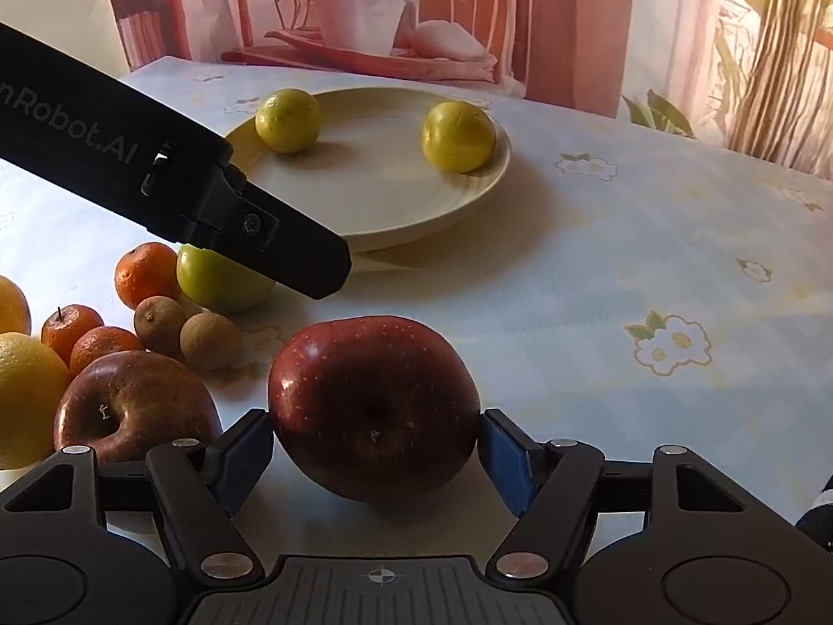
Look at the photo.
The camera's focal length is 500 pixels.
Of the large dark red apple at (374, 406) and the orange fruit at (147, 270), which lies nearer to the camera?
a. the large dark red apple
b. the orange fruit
a
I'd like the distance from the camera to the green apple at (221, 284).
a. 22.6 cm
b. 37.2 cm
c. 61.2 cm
a
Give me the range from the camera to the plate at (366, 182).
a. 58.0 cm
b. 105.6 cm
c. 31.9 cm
c
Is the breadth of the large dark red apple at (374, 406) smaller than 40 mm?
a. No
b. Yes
a
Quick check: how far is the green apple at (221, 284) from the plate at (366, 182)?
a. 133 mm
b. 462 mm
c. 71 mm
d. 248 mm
a
